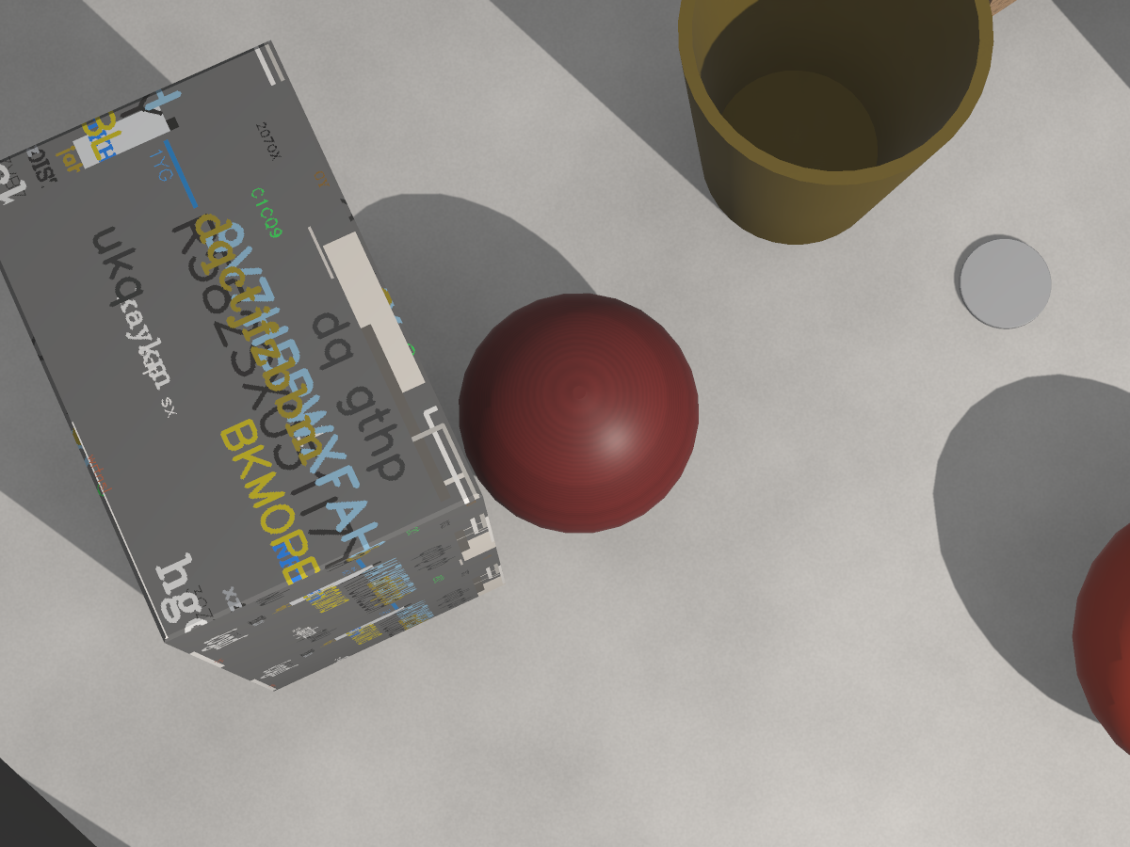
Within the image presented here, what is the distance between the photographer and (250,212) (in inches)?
17.71

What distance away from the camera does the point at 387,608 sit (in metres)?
0.54

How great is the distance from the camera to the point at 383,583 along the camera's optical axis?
49.9cm

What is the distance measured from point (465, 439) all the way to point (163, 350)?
142 millimetres

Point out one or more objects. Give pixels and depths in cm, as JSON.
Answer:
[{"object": "cup", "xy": [825, 102], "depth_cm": 62.2}, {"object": "coin", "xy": [1005, 283], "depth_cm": 61.7}]

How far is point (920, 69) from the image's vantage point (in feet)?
1.89

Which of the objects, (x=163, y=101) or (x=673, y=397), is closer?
(x=163, y=101)

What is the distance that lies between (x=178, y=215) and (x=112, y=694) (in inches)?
7.46

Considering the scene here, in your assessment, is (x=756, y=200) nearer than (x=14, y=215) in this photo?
No

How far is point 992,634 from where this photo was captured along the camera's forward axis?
1.986 ft

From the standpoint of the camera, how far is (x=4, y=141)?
2.051ft

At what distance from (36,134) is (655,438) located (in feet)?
0.60

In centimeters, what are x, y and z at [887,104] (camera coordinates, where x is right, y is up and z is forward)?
(7.9, 7.8, 60.6)

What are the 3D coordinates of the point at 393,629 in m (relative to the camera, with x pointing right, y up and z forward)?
(-0.041, -0.049, 0.589)

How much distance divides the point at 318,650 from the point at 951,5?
0.661ft

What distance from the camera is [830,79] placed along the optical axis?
62.3 centimetres

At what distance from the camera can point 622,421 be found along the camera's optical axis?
0.56 meters

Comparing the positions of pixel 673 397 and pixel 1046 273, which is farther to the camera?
pixel 1046 273
